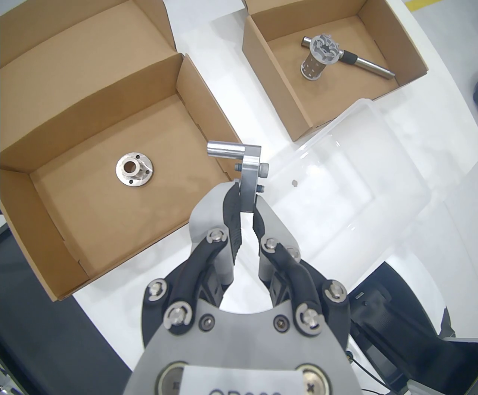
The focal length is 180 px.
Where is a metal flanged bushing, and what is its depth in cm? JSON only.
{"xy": [133, 166], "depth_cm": 29.7}
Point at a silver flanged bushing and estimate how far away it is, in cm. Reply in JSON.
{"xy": [324, 54], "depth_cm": 29.4}
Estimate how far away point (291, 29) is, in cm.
33.8
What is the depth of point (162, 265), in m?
0.297
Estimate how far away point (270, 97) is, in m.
0.327
